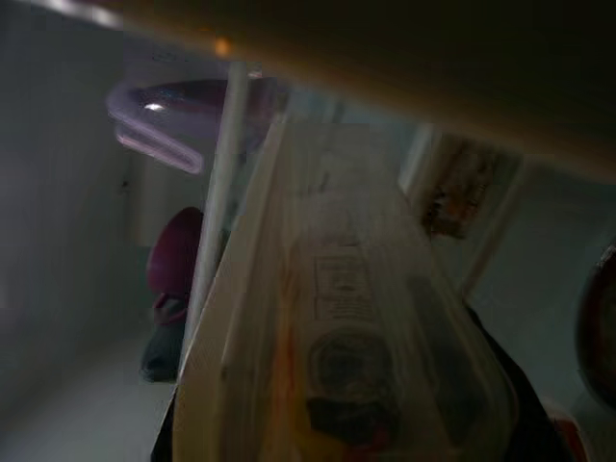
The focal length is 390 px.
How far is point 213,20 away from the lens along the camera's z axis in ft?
0.516

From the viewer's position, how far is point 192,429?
62mm

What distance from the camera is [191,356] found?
69 mm

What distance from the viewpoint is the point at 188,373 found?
0.222ft

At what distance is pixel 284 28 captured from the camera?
0.151 metres

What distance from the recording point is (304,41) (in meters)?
0.153

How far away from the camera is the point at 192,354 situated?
70 millimetres

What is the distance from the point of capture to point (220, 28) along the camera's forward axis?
0.516 feet
